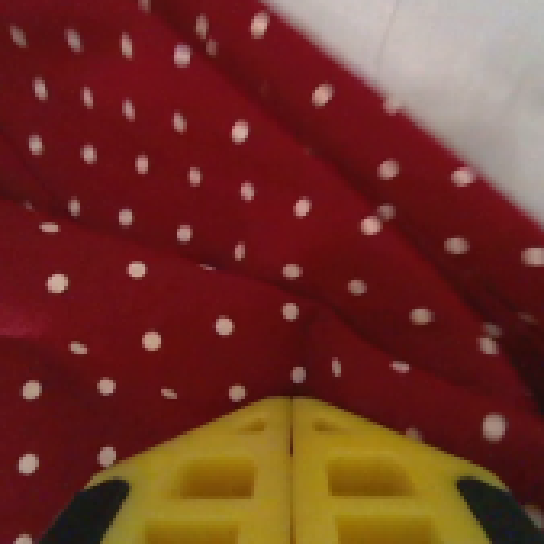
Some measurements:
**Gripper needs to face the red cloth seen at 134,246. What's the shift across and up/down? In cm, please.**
left 3.6 cm, then up 1.7 cm

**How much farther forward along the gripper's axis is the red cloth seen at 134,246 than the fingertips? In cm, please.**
3.7 cm

